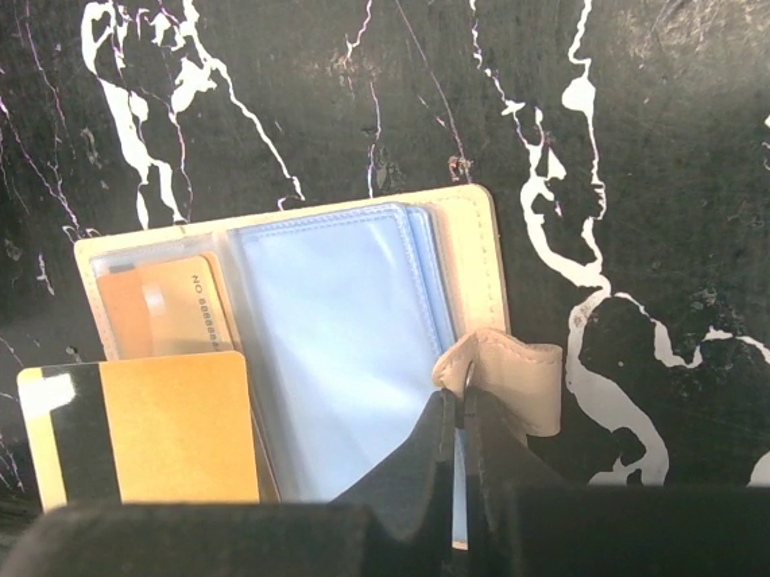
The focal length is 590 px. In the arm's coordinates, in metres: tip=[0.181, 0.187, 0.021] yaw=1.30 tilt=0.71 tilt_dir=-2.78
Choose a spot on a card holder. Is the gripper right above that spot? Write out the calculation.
Card holder: pixel (348, 326)
Going straight down, the gripper lands at: (458, 383)
Gap right in the image ≈ -0.029 m
Gap up in the image ≈ 0.015 m
Image right, in the arm's axes = (cos(yaw), sin(yaw)) = (cos(1.30), sin(1.30)) = (0.267, 0.964)
Image up, in the arm's axes = (-sin(yaw), cos(yaw)) = (-0.964, 0.267)
Move = gap right × image right + gap up × image up = -0.029 × (0.267, 0.964) + 0.015 × (-0.964, 0.267) = (-0.022, -0.024) m
Goal = tip + move = (0.181, 0.187) + (-0.022, -0.024) = (0.159, 0.163) m
Length of the move = √((-0.022)² + (-0.024)²) = 0.033 m
Lined up (within 0.02 m)? 0.033 ≥ 0.02, so no
